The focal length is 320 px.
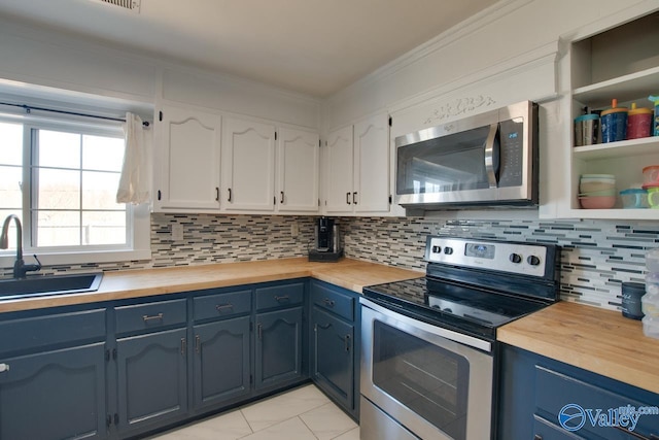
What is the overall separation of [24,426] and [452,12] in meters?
2.81

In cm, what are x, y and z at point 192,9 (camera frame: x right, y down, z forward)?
(-67, -103, 154)

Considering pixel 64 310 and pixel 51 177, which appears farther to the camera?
pixel 51 177

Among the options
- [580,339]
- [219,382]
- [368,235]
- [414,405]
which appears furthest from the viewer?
[368,235]

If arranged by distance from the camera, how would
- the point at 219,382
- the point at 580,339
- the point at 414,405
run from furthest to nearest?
the point at 219,382 > the point at 414,405 > the point at 580,339

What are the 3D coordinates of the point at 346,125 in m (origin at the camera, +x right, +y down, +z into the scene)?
(0.13, -0.72, 2.41)

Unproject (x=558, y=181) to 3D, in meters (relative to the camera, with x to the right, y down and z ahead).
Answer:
(0.94, -0.16, 1.29)

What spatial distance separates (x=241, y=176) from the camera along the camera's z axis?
2.32 m

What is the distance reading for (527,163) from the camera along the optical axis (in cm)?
133

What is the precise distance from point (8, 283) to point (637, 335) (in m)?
2.89

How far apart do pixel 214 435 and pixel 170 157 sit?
5.57ft

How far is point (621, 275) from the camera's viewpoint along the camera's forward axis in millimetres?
1305

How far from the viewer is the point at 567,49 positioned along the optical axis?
127cm

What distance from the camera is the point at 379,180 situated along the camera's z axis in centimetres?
212

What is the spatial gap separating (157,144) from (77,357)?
1263mm

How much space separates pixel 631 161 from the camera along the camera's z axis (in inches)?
50.6

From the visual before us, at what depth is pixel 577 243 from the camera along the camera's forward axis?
1.43 m

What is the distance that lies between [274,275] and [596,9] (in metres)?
1.98

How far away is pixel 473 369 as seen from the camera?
1177 millimetres

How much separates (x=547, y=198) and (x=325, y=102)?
1862 millimetres

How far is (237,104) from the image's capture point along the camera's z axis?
2.30m

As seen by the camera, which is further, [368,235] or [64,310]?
[368,235]
